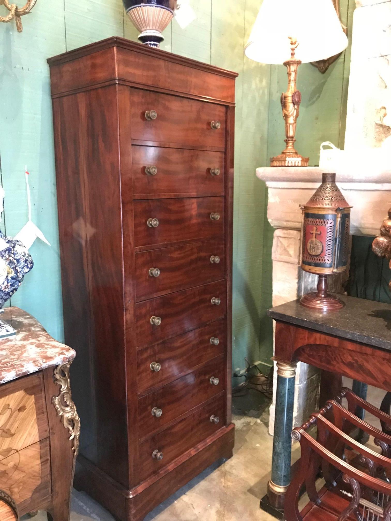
The real-world width of the tole lantern lamp @ (325, 241) is close to 0.6 feet.
The camera is separated from the tole lantern lamp @ (325, 241) by 7.9 feet.
The span of the tole lantern lamp @ (325, 241) along its longest direction is 1.7 feet.
